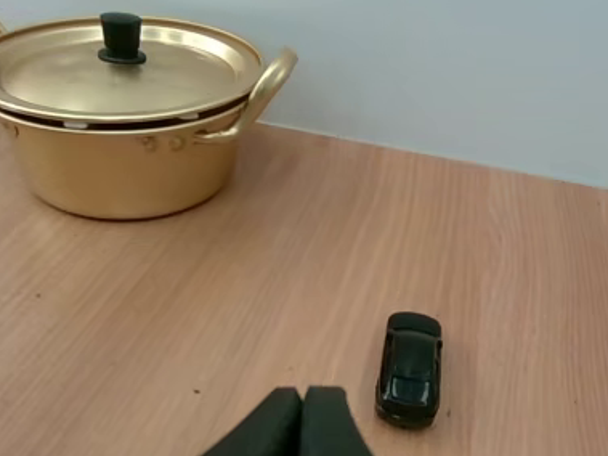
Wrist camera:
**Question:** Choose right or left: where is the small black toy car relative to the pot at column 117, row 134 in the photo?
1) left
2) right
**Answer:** 2) right

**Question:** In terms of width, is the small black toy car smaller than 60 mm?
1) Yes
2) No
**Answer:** 1) Yes

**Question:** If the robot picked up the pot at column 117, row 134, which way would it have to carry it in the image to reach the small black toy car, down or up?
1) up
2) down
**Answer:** 2) down

